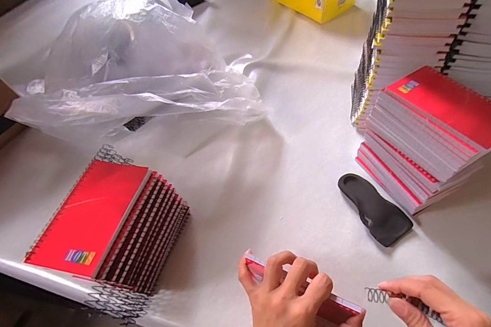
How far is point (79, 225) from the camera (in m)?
0.29
